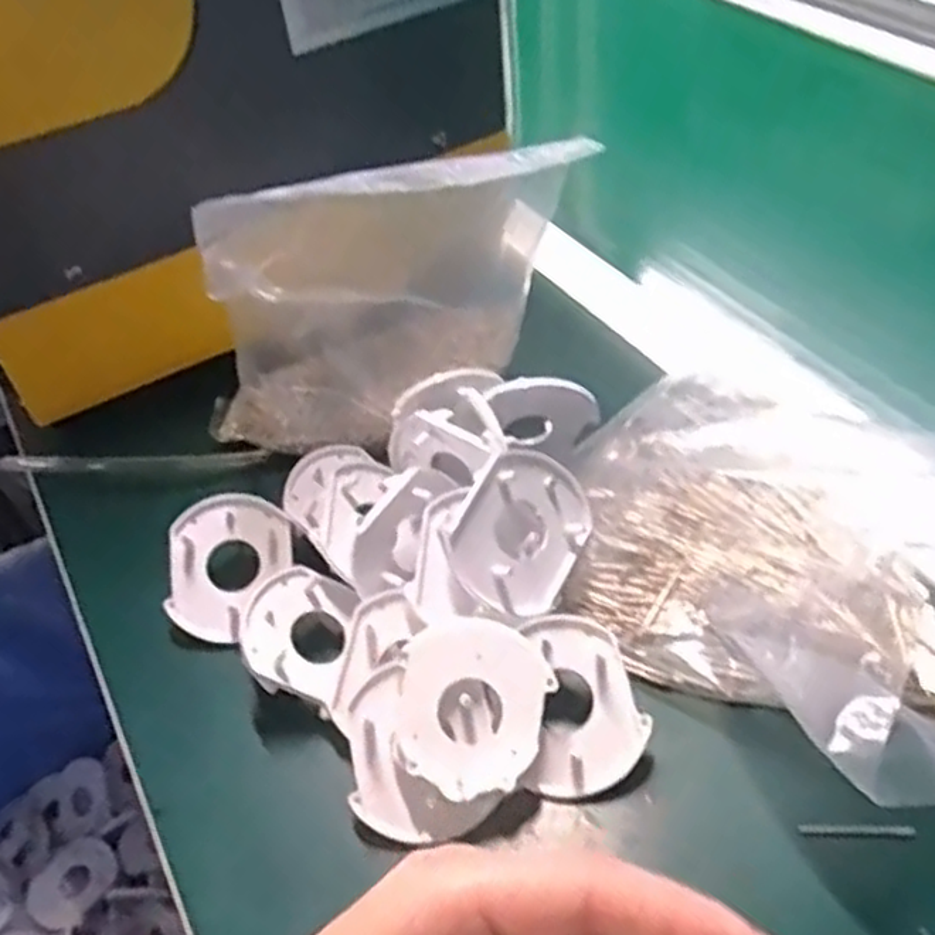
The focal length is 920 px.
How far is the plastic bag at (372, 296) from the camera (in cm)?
47.3
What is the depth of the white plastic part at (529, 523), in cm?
39.9
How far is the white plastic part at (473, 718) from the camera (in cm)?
37.2
